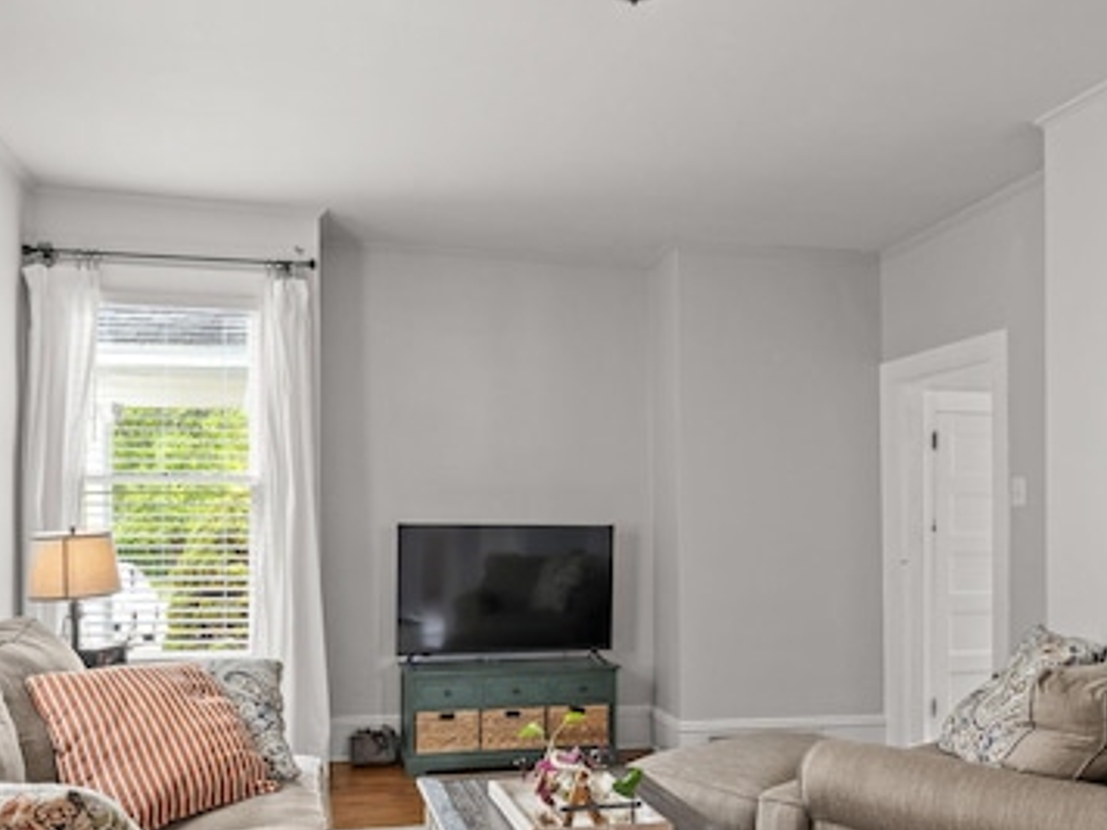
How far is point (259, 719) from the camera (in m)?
3.070
